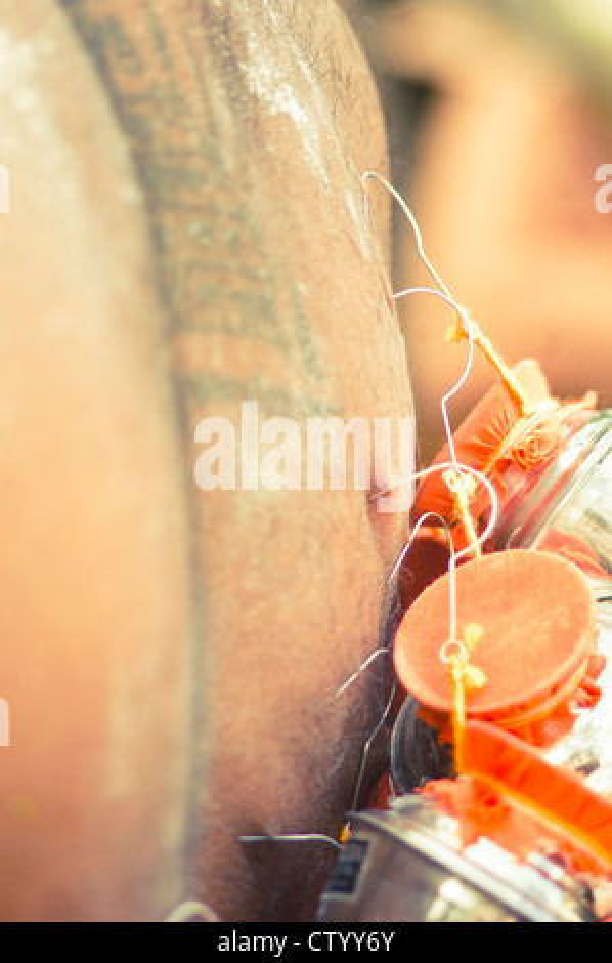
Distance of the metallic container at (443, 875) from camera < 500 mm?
Yes

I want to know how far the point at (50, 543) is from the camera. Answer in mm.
231 mm

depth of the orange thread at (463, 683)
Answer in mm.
276 mm

